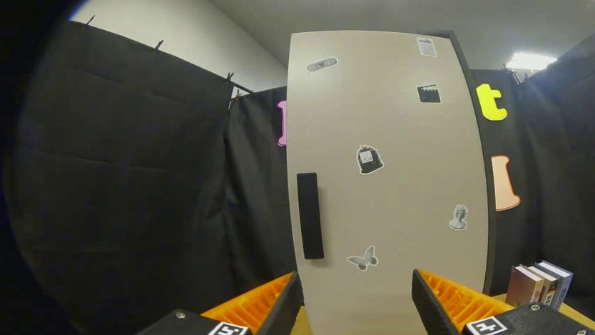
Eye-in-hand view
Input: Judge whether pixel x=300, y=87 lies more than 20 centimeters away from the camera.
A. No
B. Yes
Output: B
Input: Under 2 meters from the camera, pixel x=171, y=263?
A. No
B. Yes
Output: B
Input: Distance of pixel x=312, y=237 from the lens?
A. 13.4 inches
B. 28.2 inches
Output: A
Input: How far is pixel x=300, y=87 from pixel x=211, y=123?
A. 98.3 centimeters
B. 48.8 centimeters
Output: A
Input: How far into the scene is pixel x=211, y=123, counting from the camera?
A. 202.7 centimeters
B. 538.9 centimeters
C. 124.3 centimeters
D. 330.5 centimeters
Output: C
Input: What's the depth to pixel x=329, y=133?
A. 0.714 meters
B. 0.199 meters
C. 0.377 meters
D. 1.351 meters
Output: C
